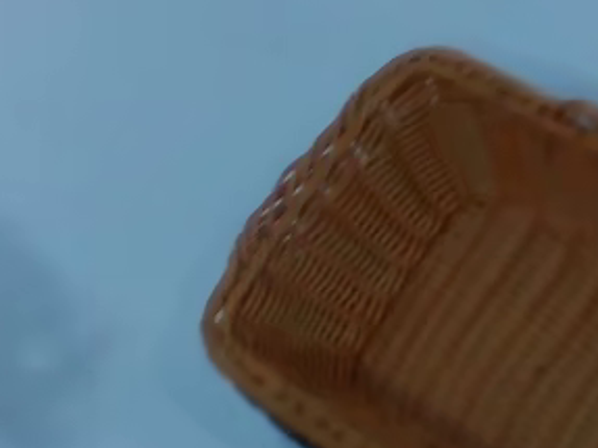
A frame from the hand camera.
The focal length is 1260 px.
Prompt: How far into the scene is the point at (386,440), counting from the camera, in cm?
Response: Approximately 59.3 cm.

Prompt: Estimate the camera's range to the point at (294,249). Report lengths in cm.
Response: Approximately 63.1 cm.

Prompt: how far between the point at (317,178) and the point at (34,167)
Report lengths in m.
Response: Approximately 0.303 m.

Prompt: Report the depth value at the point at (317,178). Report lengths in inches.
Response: Approximately 24.8 in.

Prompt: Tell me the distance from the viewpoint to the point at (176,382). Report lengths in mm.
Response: Approximately 751 mm.

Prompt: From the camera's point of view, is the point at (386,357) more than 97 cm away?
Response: No.

